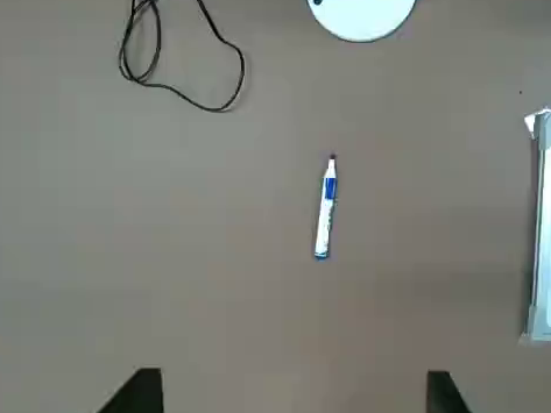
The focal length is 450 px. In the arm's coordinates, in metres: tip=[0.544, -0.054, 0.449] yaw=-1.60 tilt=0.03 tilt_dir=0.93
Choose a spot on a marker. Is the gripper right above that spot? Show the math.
Marker: at (331, 175)
Spot straight below the gripper: (329, 232)
Error right in the image: about 0.004 m
Error up in the image: about 0.075 m
Image right, in the arm's axes = (cos(yaw), sin(yaw)) = (cos(-1.60), sin(-1.60)) = (-0.029, -1.000)
Image up, in the arm's axes = (-sin(yaw), cos(yaw)) = (1.000, -0.029)
Move = error right * image right + error up * image up = 0.004 * (-0.029, -1.000) + 0.075 * (1.000, -0.029) = (0.075, -0.006) m
Goal = tip + move = (0.544, -0.054) + (0.075, -0.006) = (0.619, -0.060) m
Length of the move = sqrt(0.075^2 + (-0.006)^2) = 0.075 m
Lined up (within 0.02 m)? 0.075 >= 0.02, so no
